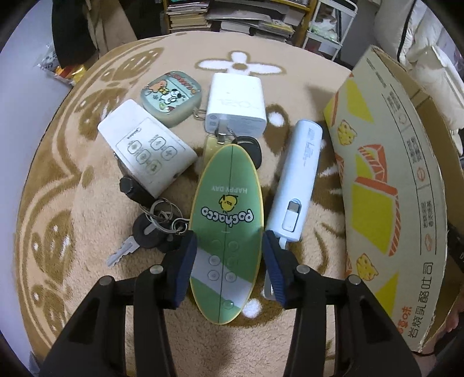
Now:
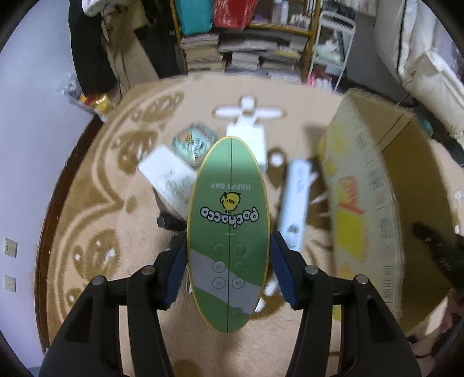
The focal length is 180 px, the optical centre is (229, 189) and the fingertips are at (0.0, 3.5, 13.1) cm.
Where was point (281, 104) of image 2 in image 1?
[278, 62]
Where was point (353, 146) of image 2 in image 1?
[381, 107]
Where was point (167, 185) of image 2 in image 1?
[129, 147]
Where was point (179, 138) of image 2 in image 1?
[151, 89]
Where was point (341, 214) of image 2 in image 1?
[360, 192]
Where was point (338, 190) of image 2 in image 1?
[358, 160]
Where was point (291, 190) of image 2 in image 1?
[295, 156]
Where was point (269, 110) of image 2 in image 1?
[264, 67]
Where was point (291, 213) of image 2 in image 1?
[293, 185]
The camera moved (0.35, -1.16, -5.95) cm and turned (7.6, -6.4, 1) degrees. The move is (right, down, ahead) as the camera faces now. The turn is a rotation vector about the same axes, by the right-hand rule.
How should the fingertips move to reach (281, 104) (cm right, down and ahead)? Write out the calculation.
Same point in image 1: (278, 62)
Lens distortion: too large to triangulate
Depth by eye ≈ 28.6 cm
Right of the camera ≈ 9.2 cm
Down from the camera ≈ -15.2 cm
Offset = (right, down, depth) - fingertips = (9.2, -15.2, 28.6) - (0.0, 3.5, 13.1) = (9.2, -18.7, 15.5) cm
If I closed now, would that point be between the fingertips? no
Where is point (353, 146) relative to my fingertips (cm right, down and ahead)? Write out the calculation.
Same point in image 1: (381, 107)
Lens distortion: too large to triangulate
Depth by eye ≈ 14.8 cm
Right of the camera ≈ 12.7 cm
Down from the camera ≈ -4.5 cm
Offset = (right, down, depth) - fingertips = (12.7, -4.5, 14.8) - (0.0, 3.5, 13.1) = (12.7, -8.0, 1.7) cm
If I closed now, would that point be between the fingertips? no
